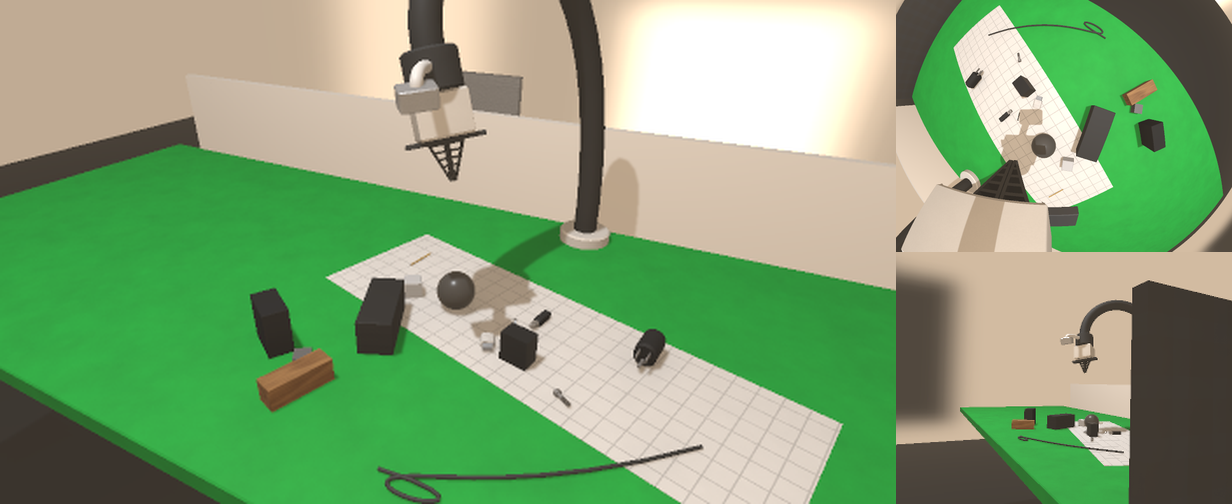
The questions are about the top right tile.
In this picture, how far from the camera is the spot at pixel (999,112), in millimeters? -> 328 mm
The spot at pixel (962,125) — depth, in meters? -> 0.348 m
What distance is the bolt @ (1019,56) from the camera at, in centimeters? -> 29.4 cm
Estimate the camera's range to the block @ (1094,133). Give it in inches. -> 10.5 in
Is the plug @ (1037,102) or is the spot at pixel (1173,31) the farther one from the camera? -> the spot at pixel (1173,31)
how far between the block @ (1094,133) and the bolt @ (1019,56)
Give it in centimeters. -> 26.1 cm
